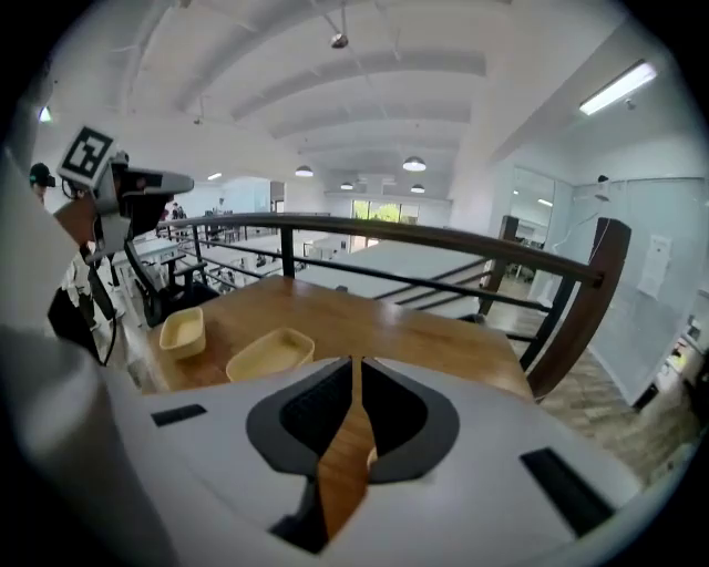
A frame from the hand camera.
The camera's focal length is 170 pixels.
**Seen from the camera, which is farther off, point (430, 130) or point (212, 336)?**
Point (430, 130)

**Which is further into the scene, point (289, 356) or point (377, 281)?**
Point (377, 281)

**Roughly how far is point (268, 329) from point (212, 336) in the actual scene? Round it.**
16 centimeters

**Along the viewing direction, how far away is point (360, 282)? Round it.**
236 centimeters

